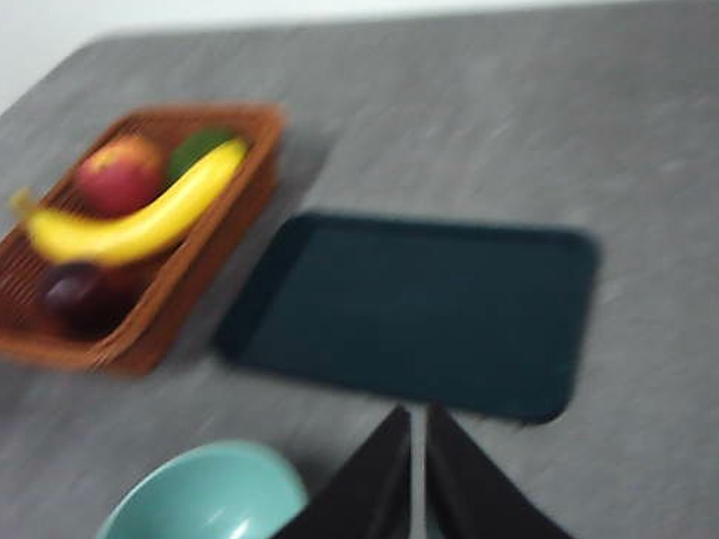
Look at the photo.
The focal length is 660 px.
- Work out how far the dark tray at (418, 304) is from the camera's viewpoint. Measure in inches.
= 18.9
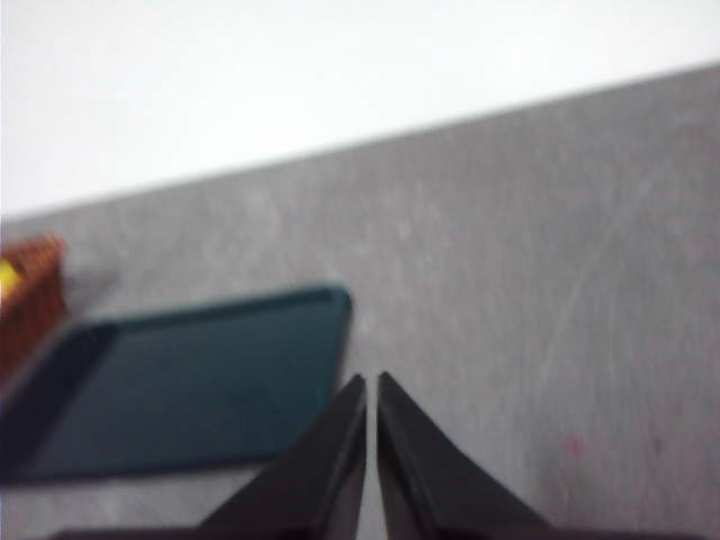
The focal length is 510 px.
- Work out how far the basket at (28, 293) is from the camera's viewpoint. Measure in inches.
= 17.6
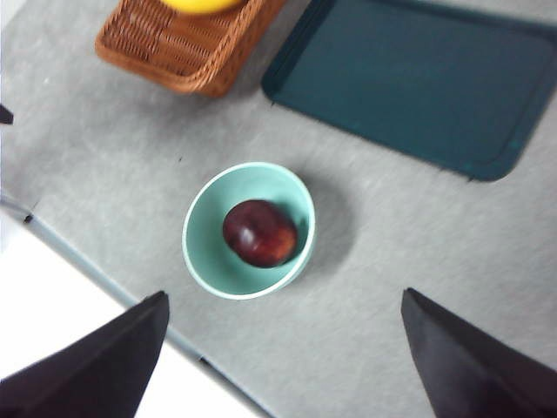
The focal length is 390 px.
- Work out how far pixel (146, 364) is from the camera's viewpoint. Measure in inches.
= 4.2
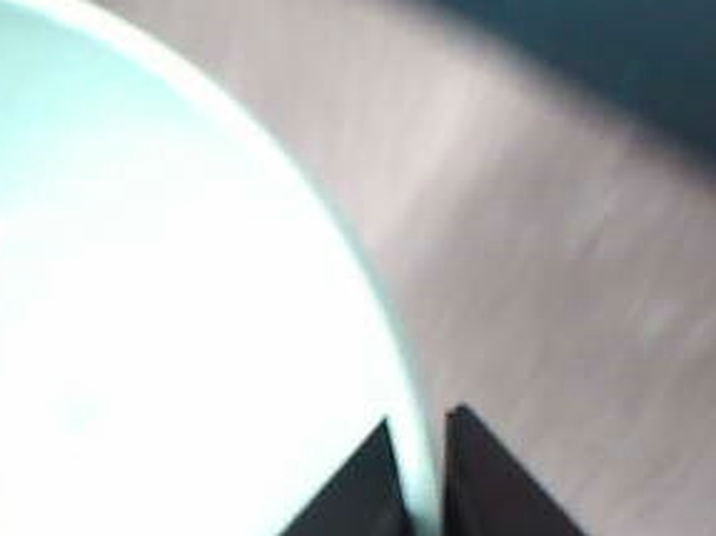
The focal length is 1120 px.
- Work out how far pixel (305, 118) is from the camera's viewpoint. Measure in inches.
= 11.8
